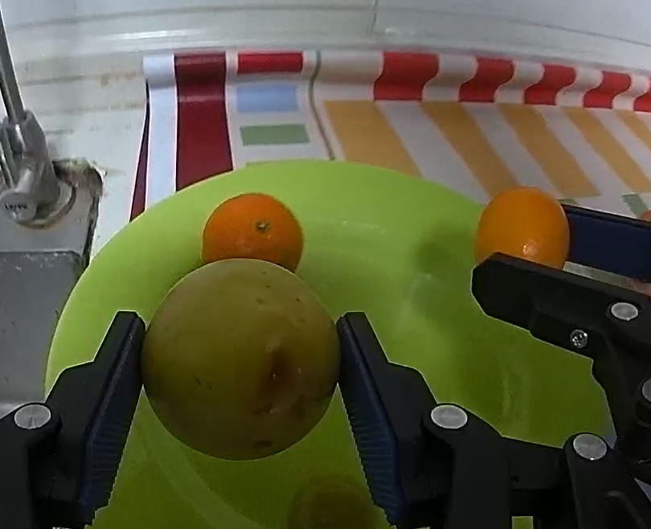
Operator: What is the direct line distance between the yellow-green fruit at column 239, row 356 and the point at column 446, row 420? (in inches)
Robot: Straight line: 1.7 in.
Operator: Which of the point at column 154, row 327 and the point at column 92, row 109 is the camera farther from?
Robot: That's the point at column 92, row 109.
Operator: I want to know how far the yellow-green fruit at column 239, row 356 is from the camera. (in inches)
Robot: Roughly 3.8 in from the viewpoint.
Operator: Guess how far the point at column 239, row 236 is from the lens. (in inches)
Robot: About 7.4 in from the camera.
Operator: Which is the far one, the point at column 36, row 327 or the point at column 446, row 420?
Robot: That would be the point at column 36, row 327.
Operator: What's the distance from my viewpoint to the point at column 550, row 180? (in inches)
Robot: About 12.0 in.
